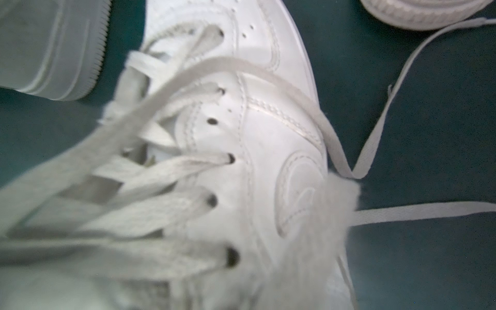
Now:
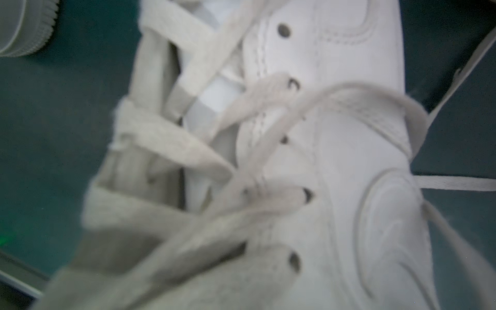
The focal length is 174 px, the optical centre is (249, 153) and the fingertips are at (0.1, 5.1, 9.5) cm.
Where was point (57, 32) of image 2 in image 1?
[98, 84]
